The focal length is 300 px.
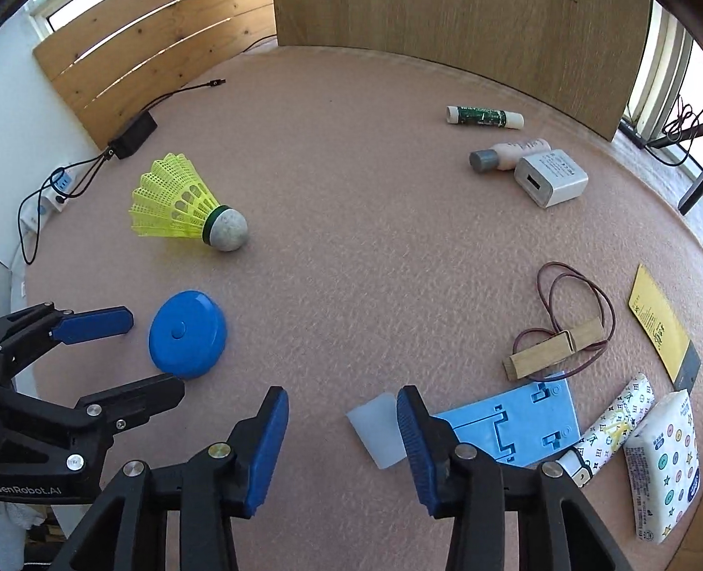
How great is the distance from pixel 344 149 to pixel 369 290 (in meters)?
0.123

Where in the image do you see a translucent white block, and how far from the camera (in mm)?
[376, 436], 118 mm

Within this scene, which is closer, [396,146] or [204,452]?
[204,452]

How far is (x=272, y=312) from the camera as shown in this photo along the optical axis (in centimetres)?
15.6

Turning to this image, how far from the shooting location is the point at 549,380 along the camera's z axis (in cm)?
11.1

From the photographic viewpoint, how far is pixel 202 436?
127 mm

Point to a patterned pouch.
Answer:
[616,420]

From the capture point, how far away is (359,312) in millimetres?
150

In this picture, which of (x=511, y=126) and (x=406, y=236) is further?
(x=511, y=126)

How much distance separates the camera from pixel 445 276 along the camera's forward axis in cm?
15.4

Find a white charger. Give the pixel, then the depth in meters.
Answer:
(551,177), 0.154 meters

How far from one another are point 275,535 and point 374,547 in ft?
0.155

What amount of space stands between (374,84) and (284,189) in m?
0.182

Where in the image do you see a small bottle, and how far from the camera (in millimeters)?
(510, 155), 174 millimeters

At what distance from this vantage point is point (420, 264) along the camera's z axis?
6.25 inches

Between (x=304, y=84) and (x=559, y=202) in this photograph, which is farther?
(x=304, y=84)

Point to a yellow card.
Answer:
(658, 323)

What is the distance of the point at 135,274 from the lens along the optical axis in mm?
187

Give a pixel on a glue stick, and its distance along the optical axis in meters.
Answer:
[484, 117], 0.207 meters

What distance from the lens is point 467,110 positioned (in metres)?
0.207

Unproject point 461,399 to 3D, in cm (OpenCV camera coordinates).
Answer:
(5.1, 5.1, 12.3)

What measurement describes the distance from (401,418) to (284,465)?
6.1 cm

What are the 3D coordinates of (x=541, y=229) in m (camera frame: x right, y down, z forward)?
(0.121, -0.039, 0.162)
